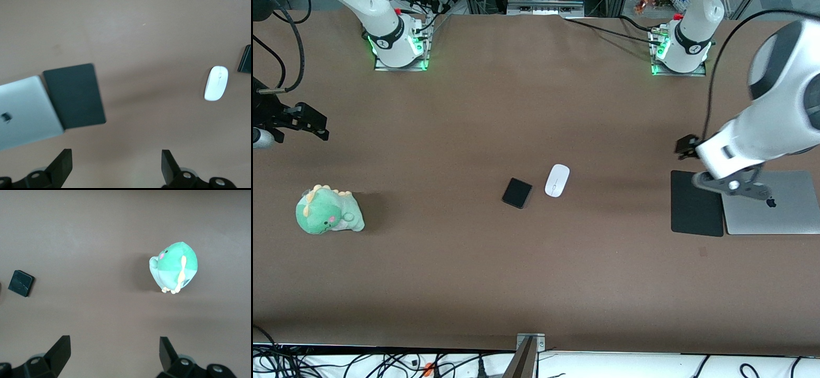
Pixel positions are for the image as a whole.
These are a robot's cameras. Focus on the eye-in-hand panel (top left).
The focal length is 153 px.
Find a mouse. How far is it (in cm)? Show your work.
Pixel: (216, 83)
Edges: (212, 101), (220, 65)
Size in pixels = sqrt((220 - 212)^2 + (101 - 65)^2) = 37 px
Physical size ≈ 11.6 cm
Depth = focal length * physical size / size in pixels = 153 * 11.6 / 37 = 48.0 cm
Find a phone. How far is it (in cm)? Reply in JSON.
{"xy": [245, 59], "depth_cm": 46.1}
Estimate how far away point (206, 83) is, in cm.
49.1
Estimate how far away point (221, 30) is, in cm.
44.1
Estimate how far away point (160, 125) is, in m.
0.531
